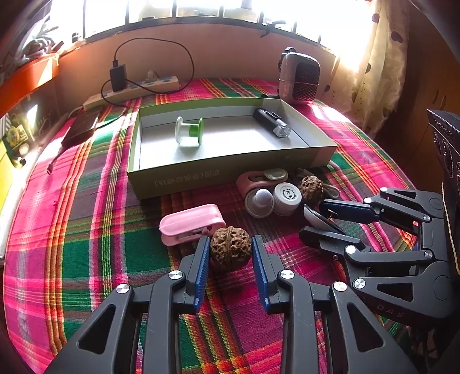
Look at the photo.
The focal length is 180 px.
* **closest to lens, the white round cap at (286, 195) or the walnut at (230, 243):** The walnut.
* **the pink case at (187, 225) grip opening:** 0.9 in.
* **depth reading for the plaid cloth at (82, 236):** 4.7 in.
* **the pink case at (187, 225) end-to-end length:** 1.8 in.
